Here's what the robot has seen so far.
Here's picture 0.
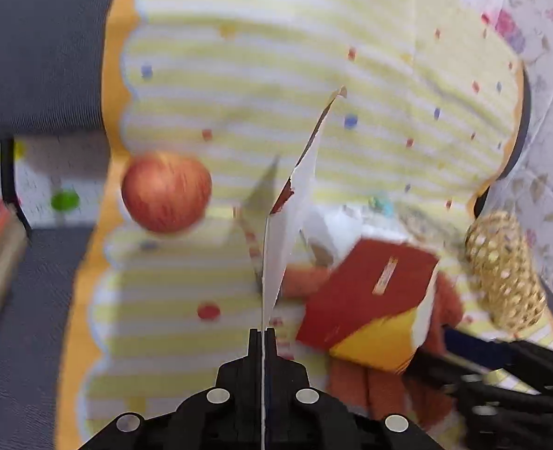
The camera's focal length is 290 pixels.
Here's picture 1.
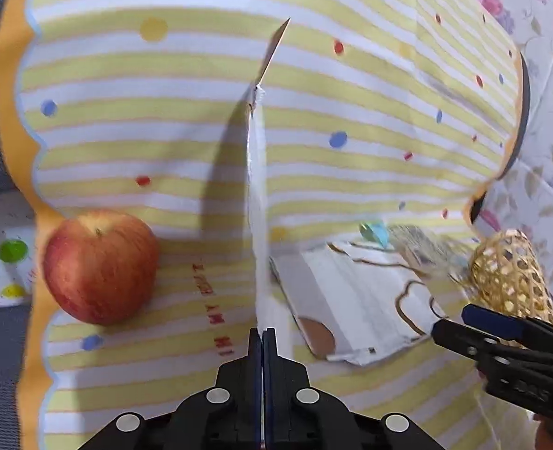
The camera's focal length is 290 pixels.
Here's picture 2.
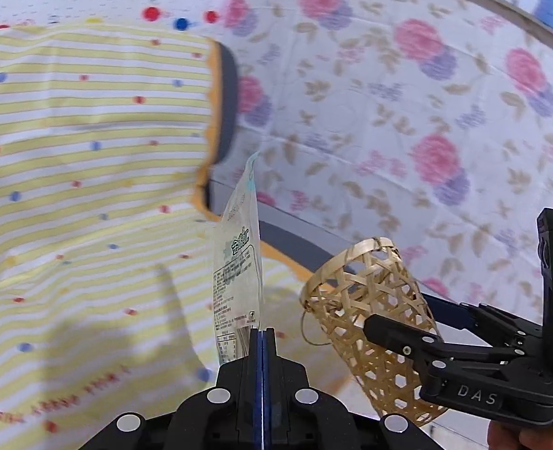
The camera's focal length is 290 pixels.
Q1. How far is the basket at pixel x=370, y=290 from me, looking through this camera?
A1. 196 millimetres

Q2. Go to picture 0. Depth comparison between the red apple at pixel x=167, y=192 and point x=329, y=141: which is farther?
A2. point x=329, y=141

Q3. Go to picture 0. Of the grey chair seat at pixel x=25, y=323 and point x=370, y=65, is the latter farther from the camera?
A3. yes

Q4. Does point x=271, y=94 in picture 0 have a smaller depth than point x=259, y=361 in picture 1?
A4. no

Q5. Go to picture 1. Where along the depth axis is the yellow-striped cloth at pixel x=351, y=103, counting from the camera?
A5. 192 millimetres

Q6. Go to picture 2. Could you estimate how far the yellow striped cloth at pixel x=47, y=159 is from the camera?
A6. 286 millimetres

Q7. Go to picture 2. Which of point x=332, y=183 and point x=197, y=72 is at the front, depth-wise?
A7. point x=197, y=72

